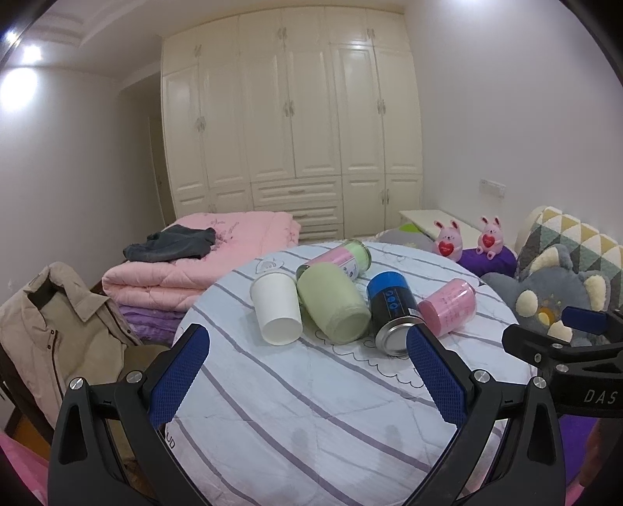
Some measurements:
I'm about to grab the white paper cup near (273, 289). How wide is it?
~2.3 in
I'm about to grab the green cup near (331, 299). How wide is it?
~2.7 in
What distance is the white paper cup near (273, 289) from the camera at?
~12.8 in
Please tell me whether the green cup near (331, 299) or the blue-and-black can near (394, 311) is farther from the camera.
the green cup
